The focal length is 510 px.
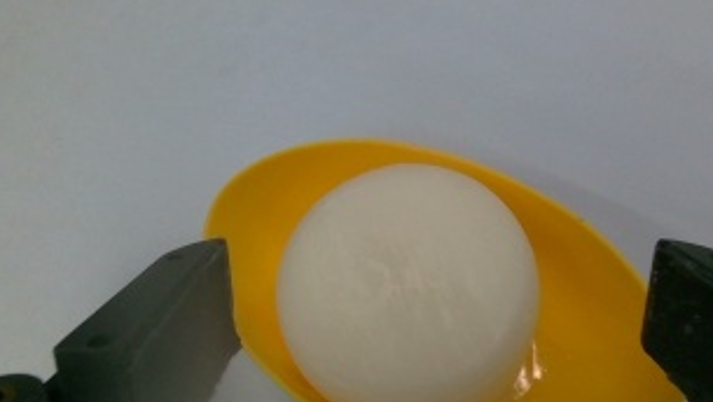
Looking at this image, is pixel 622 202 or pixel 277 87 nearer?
pixel 622 202

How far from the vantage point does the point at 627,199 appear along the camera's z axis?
7.01 inches

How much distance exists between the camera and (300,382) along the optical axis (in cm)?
12.8

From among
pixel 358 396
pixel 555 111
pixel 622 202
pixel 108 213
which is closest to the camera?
pixel 358 396

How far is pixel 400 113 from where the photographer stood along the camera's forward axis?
21.9 cm

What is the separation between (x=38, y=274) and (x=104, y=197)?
4.2cm

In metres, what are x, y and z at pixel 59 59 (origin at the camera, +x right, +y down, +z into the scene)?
(-0.161, -0.077, 0.293)

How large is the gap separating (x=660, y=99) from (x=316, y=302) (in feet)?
0.525

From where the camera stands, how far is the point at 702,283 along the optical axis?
7.5cm

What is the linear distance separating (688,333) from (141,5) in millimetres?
309

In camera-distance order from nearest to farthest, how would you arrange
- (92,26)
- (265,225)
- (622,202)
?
(265,225) < (622,202) < (92,26)

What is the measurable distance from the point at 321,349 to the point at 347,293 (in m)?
0.015

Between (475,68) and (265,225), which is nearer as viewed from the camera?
(265,225)

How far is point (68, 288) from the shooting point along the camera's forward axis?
0.714 ft

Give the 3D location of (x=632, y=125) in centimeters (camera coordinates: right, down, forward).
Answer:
(10.7, -2.9, 19.0)

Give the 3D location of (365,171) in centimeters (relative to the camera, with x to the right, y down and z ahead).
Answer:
(0.3, -0.9, 15.5)

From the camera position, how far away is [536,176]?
0.190 meters

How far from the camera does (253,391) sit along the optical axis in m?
0.181

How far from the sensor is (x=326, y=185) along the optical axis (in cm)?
15.9

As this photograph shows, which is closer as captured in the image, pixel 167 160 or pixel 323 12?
pixel 167 160

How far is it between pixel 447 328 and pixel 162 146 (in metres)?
0.179

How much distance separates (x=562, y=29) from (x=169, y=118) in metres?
0.184

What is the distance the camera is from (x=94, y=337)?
0.067 m
